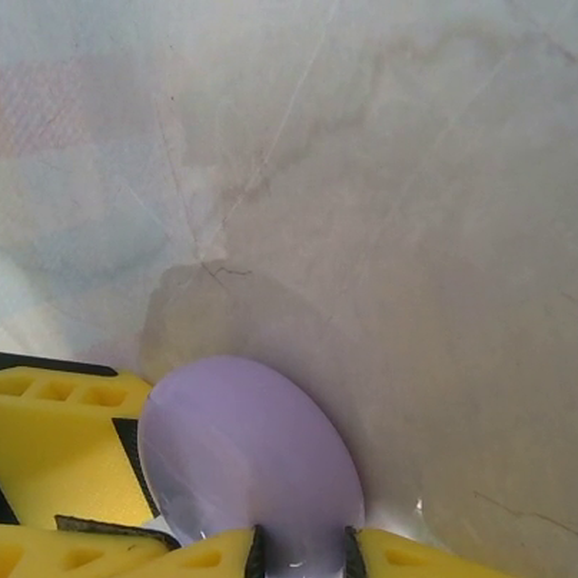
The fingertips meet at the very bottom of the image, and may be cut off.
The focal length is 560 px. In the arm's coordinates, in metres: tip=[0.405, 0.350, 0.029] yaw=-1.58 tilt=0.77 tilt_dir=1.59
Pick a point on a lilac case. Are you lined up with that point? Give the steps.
Lilac case: at (252, 452)
Spot straight below the gripper: (304, 557)
Error right in the image: about -0.010 m
Error up in the image: about 0.016 m
Image right, in the arm's axes = (cos(yaw), sin(yaw)) = (cos(-1.58), sin(-1.58)) = (-0.009, -1.000)
Image up, in the arm's axes = (-sin(yaw), cos(yaw)) = (1.000, -0.009)
Move = error right * image right + error up * image up = -0.010 * (-0.009, -1.000) + 0.016 * (1.000, -0.009) = (0.016, 0.010) m
Goal = tip + move = (0.405, 0.350) + (0.016, 0.010) = (0.421, 0.360) m
Length of the move = sqrt(0.016^2 + 0.010^2) = 0.019 m
Lined up (within 0.02 m)? 0.019 < 0.02, so yes
